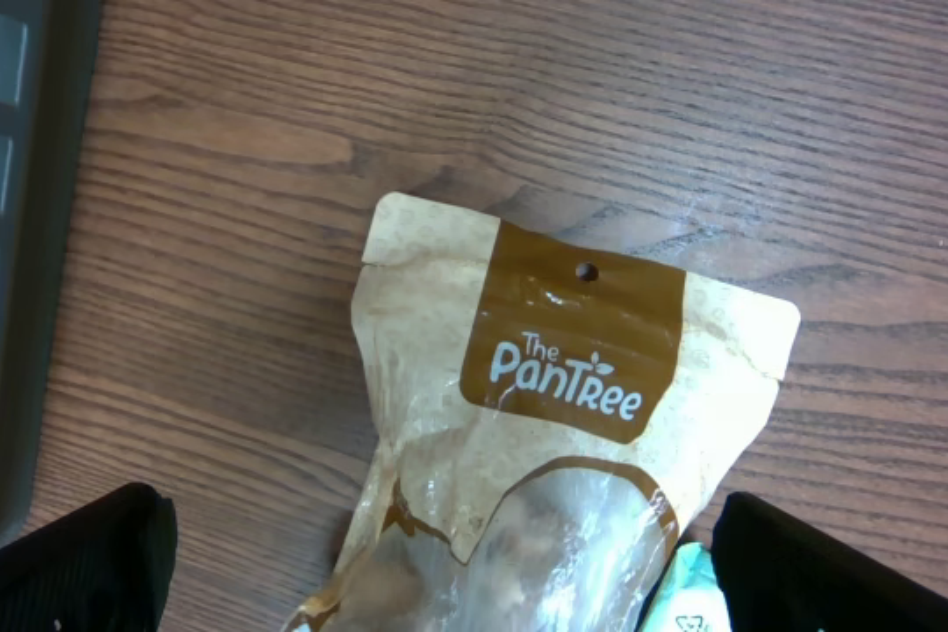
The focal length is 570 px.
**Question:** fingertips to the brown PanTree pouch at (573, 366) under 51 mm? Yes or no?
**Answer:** No.

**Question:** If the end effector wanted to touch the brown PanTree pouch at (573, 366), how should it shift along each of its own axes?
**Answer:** Right by 44 mm / down by 22 mm / forward by 86 mm.

